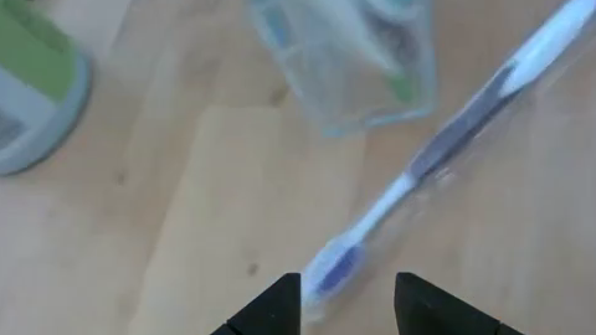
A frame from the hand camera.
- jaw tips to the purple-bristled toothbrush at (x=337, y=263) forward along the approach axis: 5.4 centimetres
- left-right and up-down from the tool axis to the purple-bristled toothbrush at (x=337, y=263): right: 0.2 centimetres, then down: 2.0 centimetres
